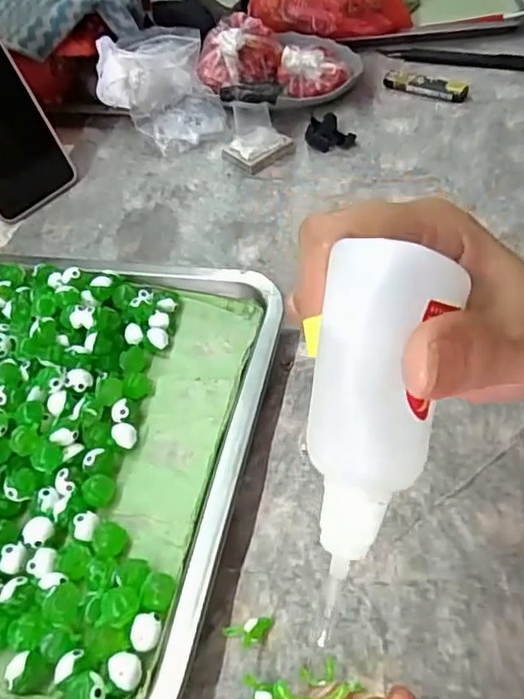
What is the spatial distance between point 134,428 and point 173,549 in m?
0.07

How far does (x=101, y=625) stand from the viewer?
0.906 ft

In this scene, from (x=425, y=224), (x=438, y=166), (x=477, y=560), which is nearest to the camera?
(x=425, y=224)

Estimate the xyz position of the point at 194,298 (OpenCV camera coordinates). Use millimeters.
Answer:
(-45, -35, 396)

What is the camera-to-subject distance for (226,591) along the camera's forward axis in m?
0.29

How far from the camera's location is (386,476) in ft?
0.48

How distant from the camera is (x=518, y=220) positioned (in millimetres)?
400

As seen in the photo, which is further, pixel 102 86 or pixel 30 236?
pixel 102 86

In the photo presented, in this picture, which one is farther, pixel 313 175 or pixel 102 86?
pixel 102 86

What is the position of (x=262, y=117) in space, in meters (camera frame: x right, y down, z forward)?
(0.000, -0.201, 0.493)

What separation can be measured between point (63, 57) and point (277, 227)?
280 mm

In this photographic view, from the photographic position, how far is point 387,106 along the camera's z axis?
516mm

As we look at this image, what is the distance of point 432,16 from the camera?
1.922 feet

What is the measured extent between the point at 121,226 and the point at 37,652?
0.971ft

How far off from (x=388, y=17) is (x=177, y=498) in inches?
19.67

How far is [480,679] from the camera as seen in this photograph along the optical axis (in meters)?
0.25

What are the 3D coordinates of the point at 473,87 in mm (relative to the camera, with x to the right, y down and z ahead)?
(195, -241, 509)

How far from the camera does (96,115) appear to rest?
0.56 metres

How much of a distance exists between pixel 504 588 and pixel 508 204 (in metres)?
0.27

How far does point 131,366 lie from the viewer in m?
0.37

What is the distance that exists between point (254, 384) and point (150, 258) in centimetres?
15.8

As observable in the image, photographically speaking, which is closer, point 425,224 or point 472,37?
point 425,224

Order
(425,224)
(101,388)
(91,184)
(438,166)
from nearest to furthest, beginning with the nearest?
(425,224), (101,388), (438,166), (91,184)
